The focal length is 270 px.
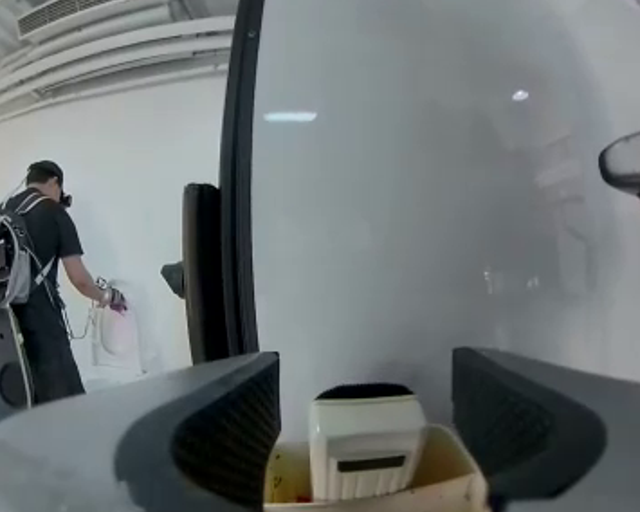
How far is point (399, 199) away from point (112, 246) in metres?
2.372

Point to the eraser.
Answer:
[368,448]

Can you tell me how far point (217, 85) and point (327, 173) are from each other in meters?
2.277

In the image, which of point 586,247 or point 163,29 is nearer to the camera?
point 586,247

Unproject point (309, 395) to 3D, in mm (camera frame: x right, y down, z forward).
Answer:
(-8, 90, 172)

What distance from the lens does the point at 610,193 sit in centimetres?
18.0

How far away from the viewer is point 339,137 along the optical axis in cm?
17.1

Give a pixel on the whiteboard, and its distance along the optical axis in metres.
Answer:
[464,163], 0.175 metres

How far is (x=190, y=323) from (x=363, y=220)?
12.4 centimetres

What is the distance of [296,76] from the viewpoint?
0.166 metres

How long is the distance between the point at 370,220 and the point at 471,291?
9.0 centimetres

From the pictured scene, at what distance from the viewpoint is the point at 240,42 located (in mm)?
158

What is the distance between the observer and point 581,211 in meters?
0.179

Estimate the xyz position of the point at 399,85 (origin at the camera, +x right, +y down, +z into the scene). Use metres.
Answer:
(0.057, -0.126, 0.170)

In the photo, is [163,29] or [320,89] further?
[163,29]

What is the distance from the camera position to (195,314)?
0.513 ft

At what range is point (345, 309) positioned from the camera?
0.573 ft

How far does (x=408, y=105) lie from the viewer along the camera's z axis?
6.76 inches
